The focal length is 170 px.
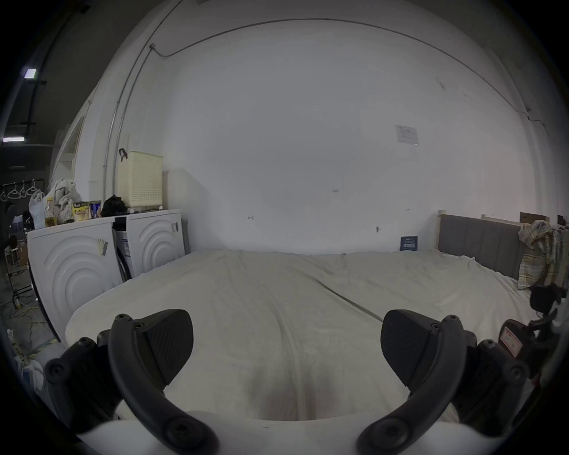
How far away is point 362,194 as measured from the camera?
1162mm

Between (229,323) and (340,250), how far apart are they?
99.2cm

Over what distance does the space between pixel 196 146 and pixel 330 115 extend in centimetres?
118.0

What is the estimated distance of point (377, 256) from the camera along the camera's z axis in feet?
3.397

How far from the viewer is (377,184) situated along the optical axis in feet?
3.723

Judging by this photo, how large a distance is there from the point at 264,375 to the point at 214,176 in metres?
1.374

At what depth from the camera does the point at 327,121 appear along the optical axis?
1.120 metres

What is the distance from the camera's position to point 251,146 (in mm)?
1220

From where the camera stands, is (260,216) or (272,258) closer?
(272,258)

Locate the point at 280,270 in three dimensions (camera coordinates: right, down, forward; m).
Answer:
(-0.024, 0.221, 0.853)

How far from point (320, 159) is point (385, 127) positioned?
639mm

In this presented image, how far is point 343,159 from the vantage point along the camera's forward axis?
1.147 m

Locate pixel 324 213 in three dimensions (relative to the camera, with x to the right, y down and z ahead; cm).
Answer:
(29.0, -10.6, 121.8)

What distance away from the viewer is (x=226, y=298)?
0.577 metres

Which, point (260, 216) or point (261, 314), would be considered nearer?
point (261, 314)

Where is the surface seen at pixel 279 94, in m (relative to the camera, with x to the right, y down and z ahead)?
(-0.042, -1.117, 1.128)

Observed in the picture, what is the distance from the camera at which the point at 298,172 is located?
1.204 m

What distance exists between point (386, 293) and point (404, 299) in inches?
3.19

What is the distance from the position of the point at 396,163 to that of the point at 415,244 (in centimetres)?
68.5

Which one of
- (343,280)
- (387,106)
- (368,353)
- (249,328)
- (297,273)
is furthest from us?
(387,106)

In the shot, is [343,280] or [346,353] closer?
[346,353]

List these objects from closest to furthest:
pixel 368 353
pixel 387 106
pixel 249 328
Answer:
pixel 368 353, pixel 249 328, pixel 387 106

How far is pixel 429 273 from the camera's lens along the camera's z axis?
0.653 m
